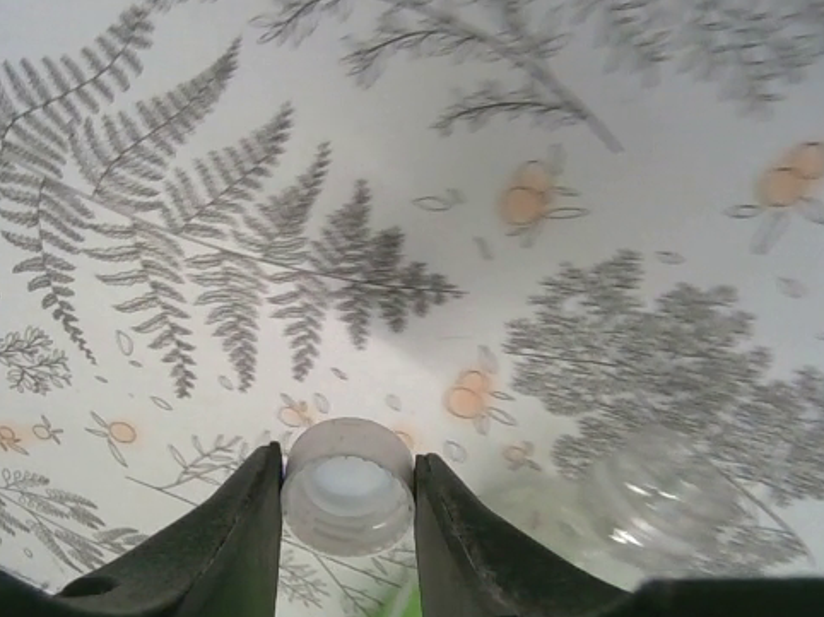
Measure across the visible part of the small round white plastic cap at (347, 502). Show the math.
Actual size ≈ 2.9 cm
Endpoints: (347, 419), (347, 554)
Size in the image = 554 - 419 = 135 px
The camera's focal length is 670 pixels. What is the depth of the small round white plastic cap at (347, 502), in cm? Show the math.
Distance from the camera = focal length * actual size / size in the image = 670 * 2.9 / 135 = 14.4 cm
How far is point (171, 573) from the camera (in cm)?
7.9
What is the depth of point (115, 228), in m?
0.182
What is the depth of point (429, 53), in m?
0.154
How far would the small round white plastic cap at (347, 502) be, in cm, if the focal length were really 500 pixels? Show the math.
Distance from the camera = focal length * actual size / size in the image = 500 * 2.9 / 135 = 10.7 cm
